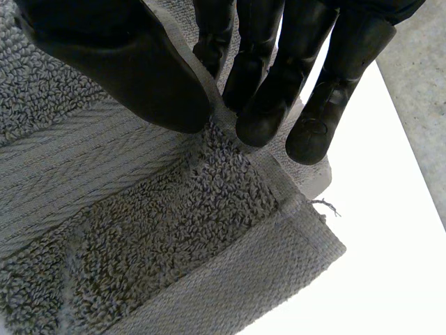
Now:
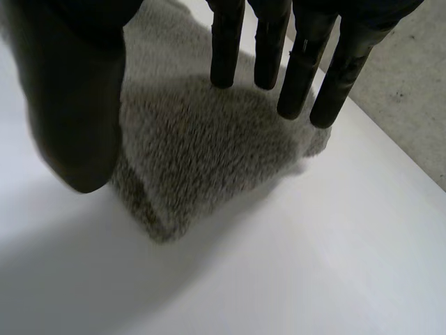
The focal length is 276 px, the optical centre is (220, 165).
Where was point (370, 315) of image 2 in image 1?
out of view
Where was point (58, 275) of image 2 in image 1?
out of view
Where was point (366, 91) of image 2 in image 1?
[410, 89]
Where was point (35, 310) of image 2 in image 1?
out of view
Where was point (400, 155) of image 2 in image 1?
[413, 174]
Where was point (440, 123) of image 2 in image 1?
out of view
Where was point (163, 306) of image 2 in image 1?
out of view
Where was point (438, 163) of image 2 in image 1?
out of view
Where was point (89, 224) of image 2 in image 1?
out of view
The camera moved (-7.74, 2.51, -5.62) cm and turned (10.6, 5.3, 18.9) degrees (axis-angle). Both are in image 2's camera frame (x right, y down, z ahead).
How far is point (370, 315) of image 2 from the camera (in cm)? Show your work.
Match in image 1: out of view, so can't triangulate
Estimated depth ~ 20.4 cm
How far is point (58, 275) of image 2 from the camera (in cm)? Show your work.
Match in image 1: out of view, so can't triangulate
Estimated depth ~ 11.8 cm
